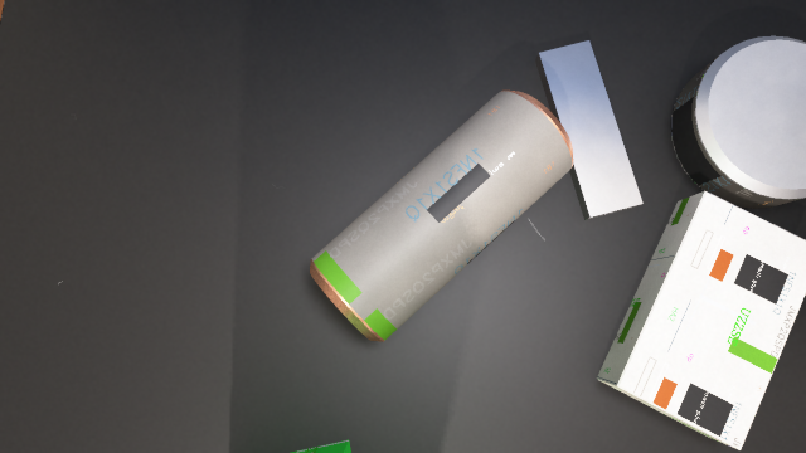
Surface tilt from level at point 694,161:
90 deg
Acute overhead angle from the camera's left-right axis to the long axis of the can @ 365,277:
42 deg
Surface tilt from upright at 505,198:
53 deg
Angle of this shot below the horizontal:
82 deg
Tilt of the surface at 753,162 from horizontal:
0 deg
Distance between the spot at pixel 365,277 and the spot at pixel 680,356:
15 centimeters
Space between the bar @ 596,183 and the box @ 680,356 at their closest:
2 centimeters
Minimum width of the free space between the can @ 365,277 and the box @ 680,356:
6 centimeters
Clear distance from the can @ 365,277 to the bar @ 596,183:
1 centimeter
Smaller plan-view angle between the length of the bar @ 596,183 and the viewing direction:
14 deg
